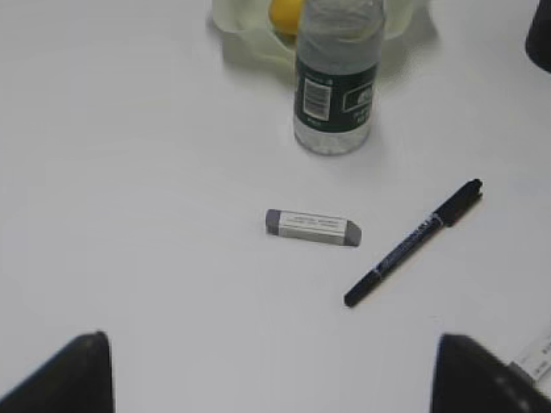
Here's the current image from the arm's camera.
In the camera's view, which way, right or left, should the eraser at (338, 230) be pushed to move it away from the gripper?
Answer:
Right.
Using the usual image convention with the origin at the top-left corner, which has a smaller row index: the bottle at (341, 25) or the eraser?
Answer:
The bottle.
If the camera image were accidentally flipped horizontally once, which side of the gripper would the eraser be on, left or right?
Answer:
Left.
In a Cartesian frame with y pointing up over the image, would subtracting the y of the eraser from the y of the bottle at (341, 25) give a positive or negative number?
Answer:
Positive.
